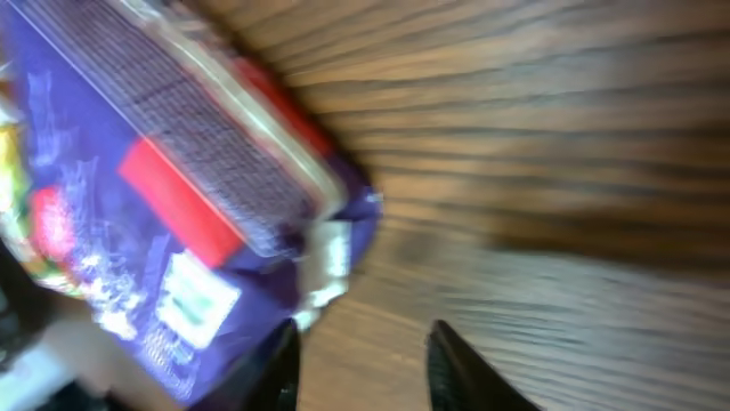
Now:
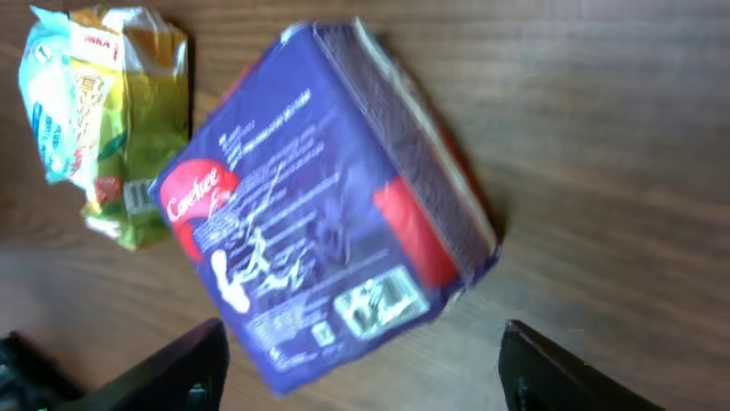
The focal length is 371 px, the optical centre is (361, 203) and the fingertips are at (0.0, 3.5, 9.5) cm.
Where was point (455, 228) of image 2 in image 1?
[245, 180]
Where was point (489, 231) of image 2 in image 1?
[327, 172]
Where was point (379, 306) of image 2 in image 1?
[185, 304]
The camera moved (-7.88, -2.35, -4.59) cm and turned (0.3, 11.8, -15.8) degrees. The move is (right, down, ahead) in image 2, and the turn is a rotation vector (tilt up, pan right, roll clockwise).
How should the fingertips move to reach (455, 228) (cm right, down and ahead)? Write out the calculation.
In image 1: (245, 180)
Lens distortion: small
With the camera's turn undone = (245, 180) rotated by (-0.3, -11.8, 15.8) degrees = (167, 135)
Parallax in x = 167 − 455 = -288 px
Pixels from centre = 167 − 361 = -194 px
Depth = (focal length × move right − pixels from centre × move ahead) / parallax = (371 × (-7.88) − (-194) × (-4.59)) / (-288) = (-2923.48 − 890.46) / (-288) = -3813.94 / (-288) = 13.2 cm
Right of the camera = (x − centre x) × depth / focal length = (455 − 361) × 13.2 / 371 = 3.3 cm
Down from the camera = (y − centre y) × depth / focal length = (228 − 203) × 13.2 / 371 = 0.9 cm
From the fingertips = (right, down, depth) − fingertips = (3.3, 0.9, 13.2) − (0.0, 3.5, 9.5) = (3.3, -2.6, 3.7) cm
Would the fingertips close on that exact spot? no
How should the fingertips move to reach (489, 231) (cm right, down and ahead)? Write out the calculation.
In image 1: (327, 172)
Lens distortion: small
With the camera's turn undone = (327, 172) rotated by (-0.3, -11.8, 15.8) degrees = (258, 154)
Parallax in x = 258 − 489 = -231 px
Pixels from centre = 258 − 361 = -103 px
Depth = (focal length × move right − pixels from centre × move ahead) / parallax = (371 × (-7.88) − (-103) × (-4.59)) / (-231) = (-2923.48 − 472.77) / (-231) = -3396.25 / (-231) = 14.7 cm
Right of the camera = (x − centre x) × depth / focal length = (489 − 361) × 14.7 / 371 = 5.1 cm
Down from the camera = (y − centre y) × depth / focal length = (231 − 203) × 14.7 / 371 = 1.1 cm
From the fingertips = (right, down, depth) − fingertips = (5.1, 1.1, 14.7) − (0.0, 3.5, 9.5) = (5.1, -2.4, 5.2) cm
Would the fingertips close on that exact spot? no
